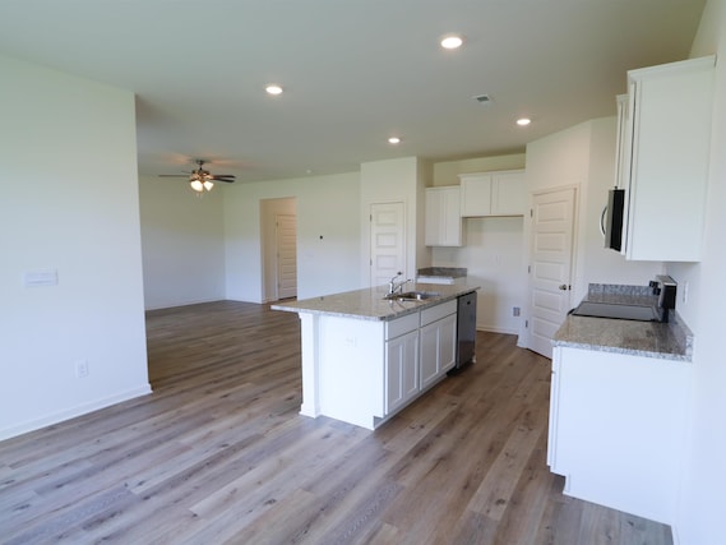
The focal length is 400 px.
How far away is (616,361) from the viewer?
2064mm

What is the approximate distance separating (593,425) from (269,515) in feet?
5.89

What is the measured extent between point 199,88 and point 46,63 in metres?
1.04

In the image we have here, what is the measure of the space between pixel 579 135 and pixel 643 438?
351cm

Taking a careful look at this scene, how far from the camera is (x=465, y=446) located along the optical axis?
2.80 meters

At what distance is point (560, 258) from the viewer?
4.72 m

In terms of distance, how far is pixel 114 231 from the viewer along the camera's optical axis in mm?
3436

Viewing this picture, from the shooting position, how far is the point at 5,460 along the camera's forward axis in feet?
8.64

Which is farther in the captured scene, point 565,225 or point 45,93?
point 565,225

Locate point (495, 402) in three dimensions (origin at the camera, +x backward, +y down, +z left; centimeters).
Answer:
(-354, 116, -118)

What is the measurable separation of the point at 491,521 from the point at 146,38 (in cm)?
349

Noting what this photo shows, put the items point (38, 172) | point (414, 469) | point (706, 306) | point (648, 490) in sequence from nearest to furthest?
point (706, 306)
point (648, 490)
point (414, 469)
point (38, 172)

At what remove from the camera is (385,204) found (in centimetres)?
638

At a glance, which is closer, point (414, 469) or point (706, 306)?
point (706, 306)

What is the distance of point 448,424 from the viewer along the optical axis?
3.14m

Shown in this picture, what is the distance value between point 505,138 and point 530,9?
2895mm

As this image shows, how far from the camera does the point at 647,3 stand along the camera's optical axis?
7.09 ft

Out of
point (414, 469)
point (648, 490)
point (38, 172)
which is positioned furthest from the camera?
point (38, 172)

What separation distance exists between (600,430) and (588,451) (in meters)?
0.14

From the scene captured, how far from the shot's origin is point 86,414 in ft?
10.8

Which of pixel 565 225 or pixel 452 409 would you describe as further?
pixel 565 225

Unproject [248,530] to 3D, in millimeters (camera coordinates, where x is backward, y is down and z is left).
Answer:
(-1984, 1280, 570)

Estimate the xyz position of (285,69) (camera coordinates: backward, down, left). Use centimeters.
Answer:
(-300, -153, 59)
